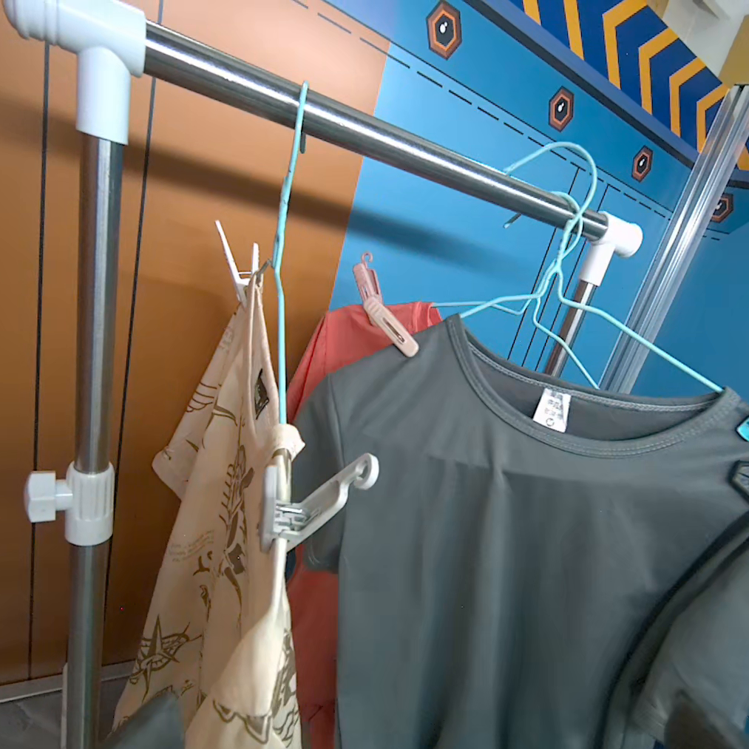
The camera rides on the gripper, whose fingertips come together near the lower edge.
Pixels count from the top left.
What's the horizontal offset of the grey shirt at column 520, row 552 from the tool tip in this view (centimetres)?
7 centimetres right
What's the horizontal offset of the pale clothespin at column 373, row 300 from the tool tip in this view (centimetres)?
6 centimetres left
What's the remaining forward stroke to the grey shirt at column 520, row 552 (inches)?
10 inches
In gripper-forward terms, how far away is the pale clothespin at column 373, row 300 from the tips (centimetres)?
43 centimetres
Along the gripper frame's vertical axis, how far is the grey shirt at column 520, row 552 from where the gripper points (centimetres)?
17 centimetres down
